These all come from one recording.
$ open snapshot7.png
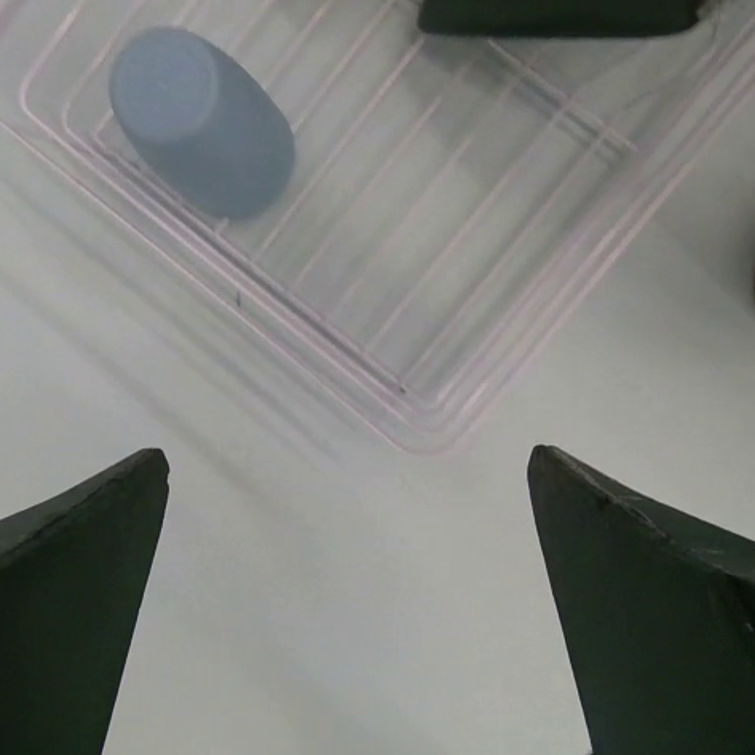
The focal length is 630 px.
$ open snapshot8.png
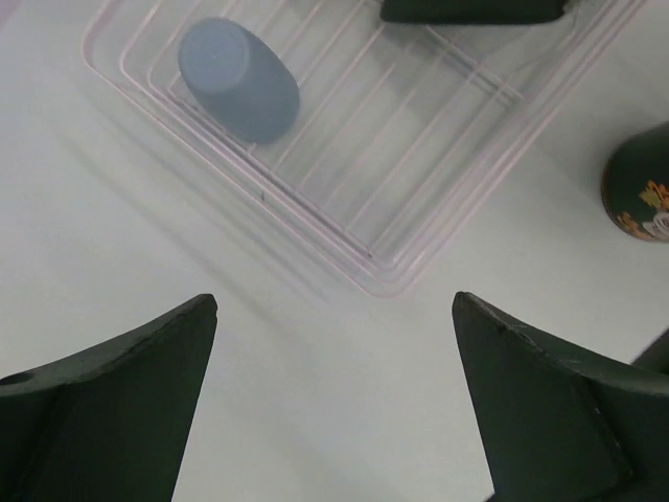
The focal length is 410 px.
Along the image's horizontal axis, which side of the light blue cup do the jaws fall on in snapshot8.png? Right
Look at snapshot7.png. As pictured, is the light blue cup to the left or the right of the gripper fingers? Left
